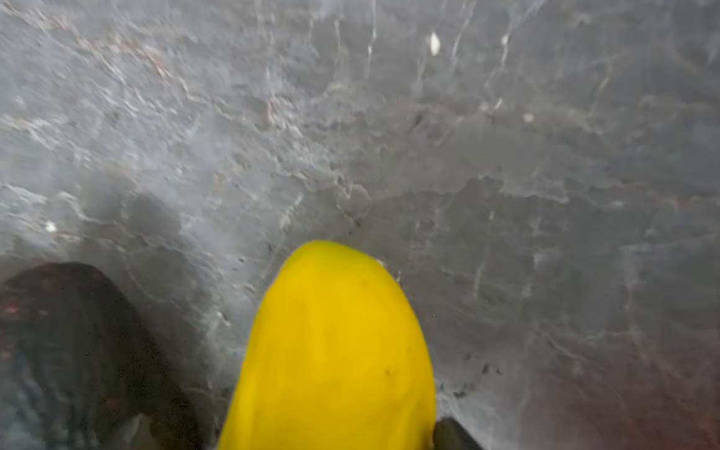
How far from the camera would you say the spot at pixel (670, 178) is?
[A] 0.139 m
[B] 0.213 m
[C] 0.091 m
A
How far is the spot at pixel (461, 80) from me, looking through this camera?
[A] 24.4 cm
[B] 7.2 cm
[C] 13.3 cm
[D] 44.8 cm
C
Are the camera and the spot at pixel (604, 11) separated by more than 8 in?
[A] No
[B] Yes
A
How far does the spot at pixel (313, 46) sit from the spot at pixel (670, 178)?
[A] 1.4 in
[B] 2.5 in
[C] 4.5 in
C
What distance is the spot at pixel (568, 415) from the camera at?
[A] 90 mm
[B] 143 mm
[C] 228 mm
B
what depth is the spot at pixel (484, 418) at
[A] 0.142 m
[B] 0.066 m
A
